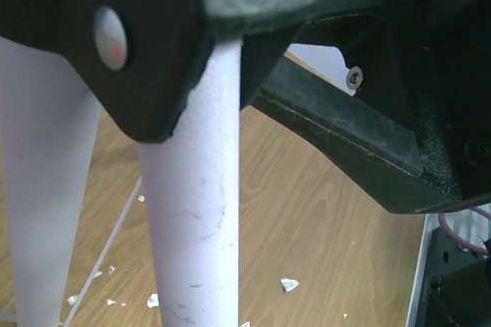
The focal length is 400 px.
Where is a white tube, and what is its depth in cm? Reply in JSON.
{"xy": [189, 172], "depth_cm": 5.3}
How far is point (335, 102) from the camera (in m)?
0.09
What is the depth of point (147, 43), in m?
0.04
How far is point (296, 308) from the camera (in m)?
0.34
